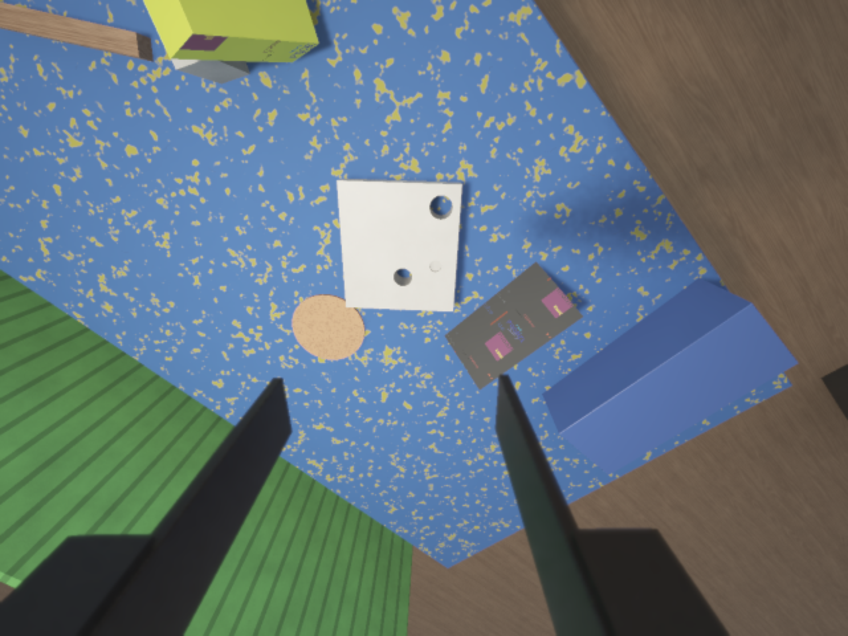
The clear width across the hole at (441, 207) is 1.0 in.
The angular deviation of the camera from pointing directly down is 25°.
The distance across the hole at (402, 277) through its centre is 0.9 in.
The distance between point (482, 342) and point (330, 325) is 7.8 in.
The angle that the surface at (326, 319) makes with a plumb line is 90°.
